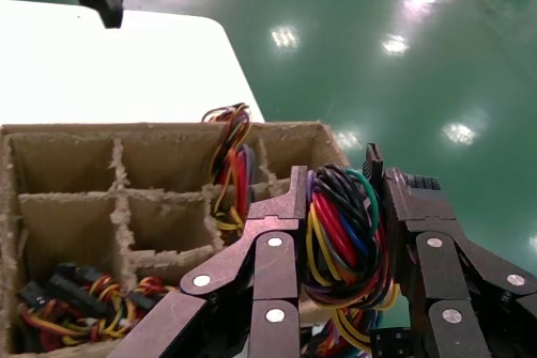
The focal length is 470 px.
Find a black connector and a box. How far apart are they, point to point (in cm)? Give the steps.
Black connector: at (61, 286), depth ≈ 37.7 cm
Box: at (90, 195), depth ≈ 47.8 cm
Gap in the image plane ≈ 7.6 cm
Depth gap = 47.8 - 37.7 = 10.1 cm
Distance = sqrt(gap in the image plane^2 + depth gap^2) = sqrt(7.6^2 + 10.1^2) = 12.6 cm
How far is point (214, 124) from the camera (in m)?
0.584
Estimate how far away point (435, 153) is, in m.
2.498
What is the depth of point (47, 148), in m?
0.502
